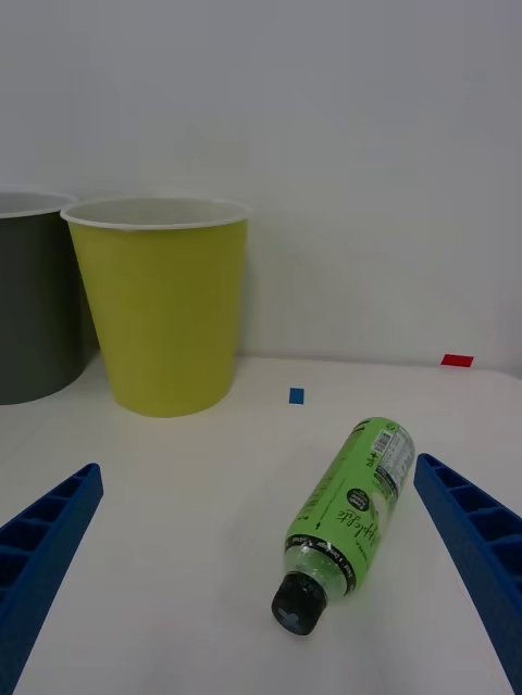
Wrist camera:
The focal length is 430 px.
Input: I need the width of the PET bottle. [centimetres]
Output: 6.1
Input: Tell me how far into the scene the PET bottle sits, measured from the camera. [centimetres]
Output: 31.1
